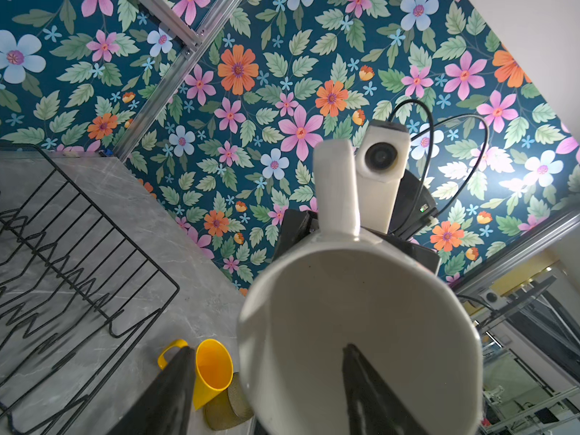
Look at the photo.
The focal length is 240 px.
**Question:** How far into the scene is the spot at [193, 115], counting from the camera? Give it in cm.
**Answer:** 72.4 cm

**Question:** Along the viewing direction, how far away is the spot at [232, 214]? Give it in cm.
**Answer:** 79.0 cm

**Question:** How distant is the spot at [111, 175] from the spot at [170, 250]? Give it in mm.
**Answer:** 258 mm

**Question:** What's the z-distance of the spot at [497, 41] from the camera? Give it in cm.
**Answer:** 63.4 cm

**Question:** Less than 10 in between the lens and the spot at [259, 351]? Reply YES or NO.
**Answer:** YES

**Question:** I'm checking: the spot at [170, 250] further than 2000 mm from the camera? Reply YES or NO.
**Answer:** NO

